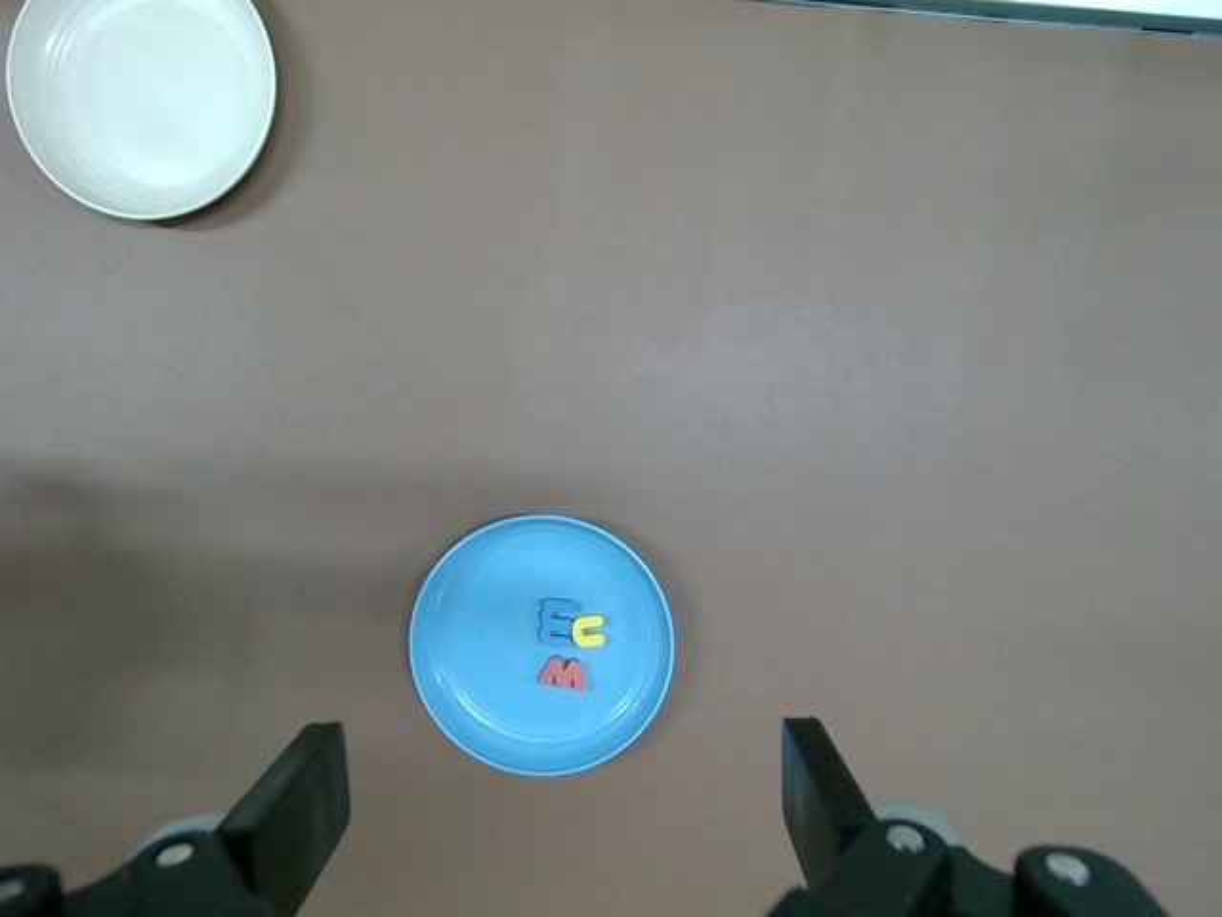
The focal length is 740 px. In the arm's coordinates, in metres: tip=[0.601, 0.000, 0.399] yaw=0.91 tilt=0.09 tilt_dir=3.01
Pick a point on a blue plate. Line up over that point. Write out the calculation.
Blue plate: pixel (541, 640)
Going straight down, the gripper lands at: (620, 519)
Error right in the picture ≈ -0.061 m
Error up in the picture ≈ -0.092 m
Picture right, in the arm's axes = (cos(yaw), sin(yaw)) = (cos(0.91), sin(0.91)) = (0.614, 0.790)
Picture up, in the arm's axes = (-sin(yaw), cos(yaw)) = (-0.790, 0.614)
Move = error right · picture right + error up · picture up = -0.061 · (0.614, 0.790) + (-0.092) · (-0.790, 0.614) = (0.035, -0.105) m
Goal = tip + move = (0.601, 0.000) + (0.035, -0.105) = (0.636, -0.105) m
Distance to move = √(0.035² + (-0.105)²) = 0.111 m
Lined up already (within 0.02 m)? 0.111 ≥ 0.02, so no
